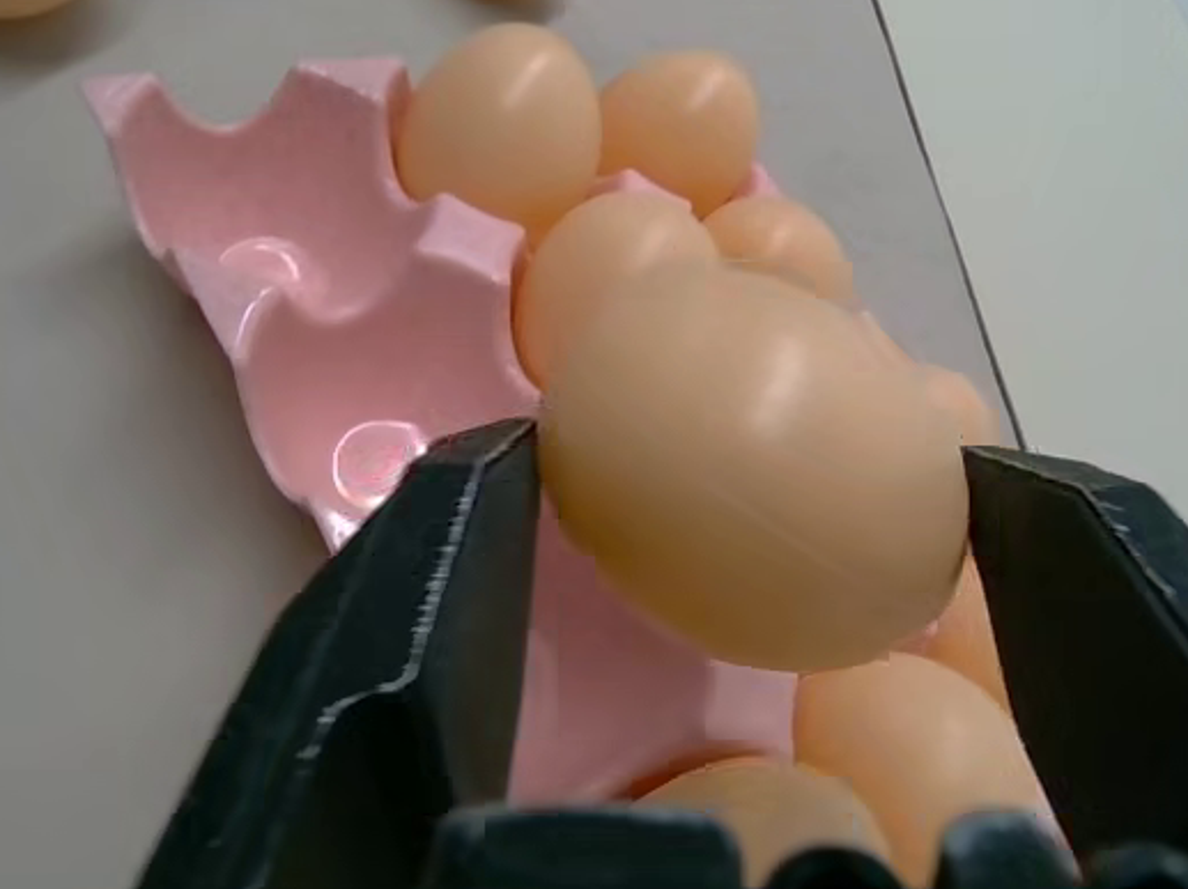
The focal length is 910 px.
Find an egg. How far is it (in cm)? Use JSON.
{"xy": [750, 467], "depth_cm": 8.5}
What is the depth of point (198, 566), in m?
0.142
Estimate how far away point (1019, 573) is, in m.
0.091
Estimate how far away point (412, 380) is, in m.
0.161
